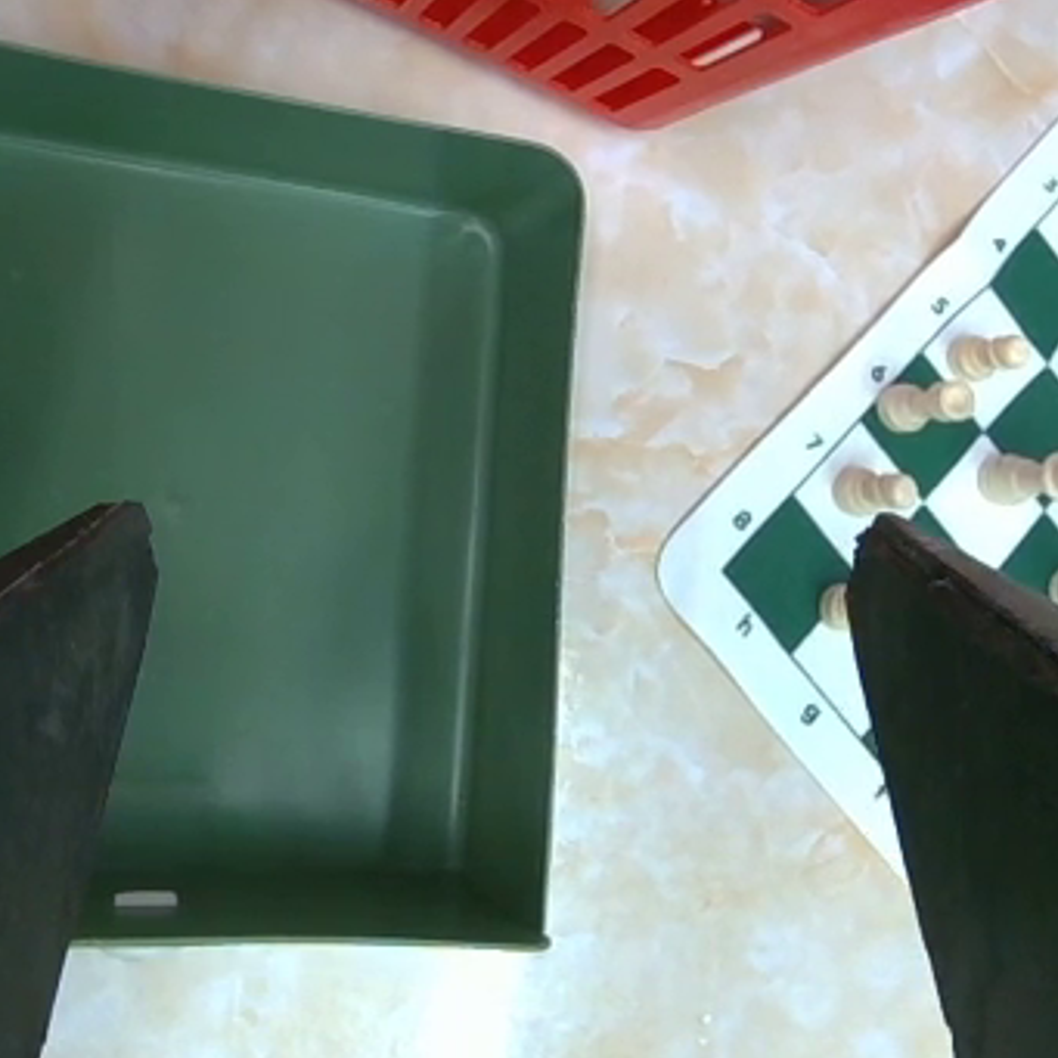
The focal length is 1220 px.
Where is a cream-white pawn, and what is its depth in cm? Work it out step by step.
Position in the image: (907, 404)
Endpoints: (879, 407), (972, 407)
Size in pixels = 972 - 879 = 93 px
Real size: about 3.2 cm
Depth = focal length * real size / size in pixels = 1220 * 3.2 / 93 = 42.0 cm
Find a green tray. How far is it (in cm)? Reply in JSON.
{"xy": [271, 324], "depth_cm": 34.4}
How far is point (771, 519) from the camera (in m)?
0.390
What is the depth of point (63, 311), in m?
0.326
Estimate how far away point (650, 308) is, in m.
0.387
